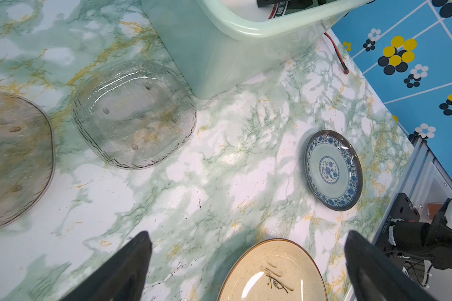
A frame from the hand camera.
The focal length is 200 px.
Operator: Which way must the blue-white plate @ (334, 173) move to be centred horizontally in the photo, right or left?
A. right
B. left
Robot: B
Operator: Image-space vertical direction needed to move the mint-green plastic bin @ (223, 48) onto the blue-white plate @ (334, 173): up or down?
A. up
B. down
Robot: B
Operator: The mint-green plastic bin @ (223, 48) is fixed. To meet it, should the blue-white plate @ (334, 173) go farther from the camera or closer to the camera? Choose one of those two.
A. closer
B. farther
Robot: A
Operator: To get to the mint-green plastic bin @ (223, 48), does the cream plate @ (273, 284) need to travel up or down in the frame?
A. up
B. down
Robot: A
Operator: Along the horizontal axis of the image, is the mint-green plastic bin @ (223, 48) left or right of the blue-white plate @ (334, 173)?
A. left
B. right
Robot: A
Operator: Gripper needs clearance from the cream plate @ (273, 284). Right or left?
A. left
B. right
Robot: A
